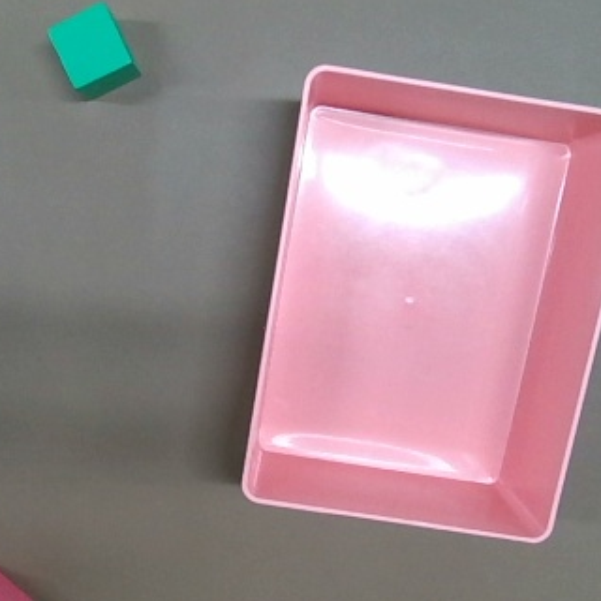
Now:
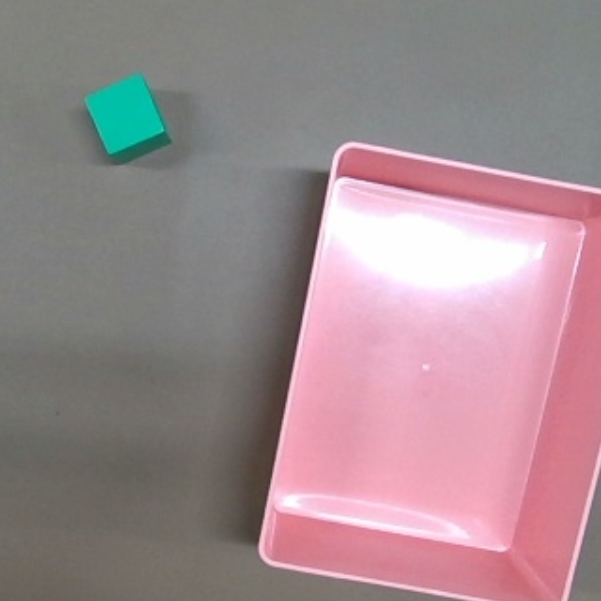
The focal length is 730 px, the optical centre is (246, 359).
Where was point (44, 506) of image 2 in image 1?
[29, 452]
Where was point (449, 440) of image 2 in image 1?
[434, 373]
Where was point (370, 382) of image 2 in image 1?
[353, 317]
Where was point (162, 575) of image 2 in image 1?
[150, 517]
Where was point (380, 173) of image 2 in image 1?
[355, 99]
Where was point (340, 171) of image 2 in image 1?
[314, 99]
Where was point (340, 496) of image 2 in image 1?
[326, 433]
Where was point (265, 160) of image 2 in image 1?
[238, 90]
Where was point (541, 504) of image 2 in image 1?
[527, 434]
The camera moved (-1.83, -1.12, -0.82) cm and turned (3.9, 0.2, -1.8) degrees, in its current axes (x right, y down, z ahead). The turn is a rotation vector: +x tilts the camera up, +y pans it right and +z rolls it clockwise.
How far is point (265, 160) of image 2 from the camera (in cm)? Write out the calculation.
Match in image 1: (238, 90)
Lens distortion: small
With the camera's turn undone = (238, 90) rotated by (-3.9, -0.2, 1.8) degrees = (243, 145)
Disparity in x = 243 - 265 = -22 px
Pixels from centre = 243 - 246 = -3 px
Depth = (focal length * move right - pixels from centre * move ahead) / disparity = (730 * (-1.83) - (-3) * (-0.82)) / (-22) = (-1335.9 - 2.46) / (-22) = -1338.36 / (-22) = 60.8 cm
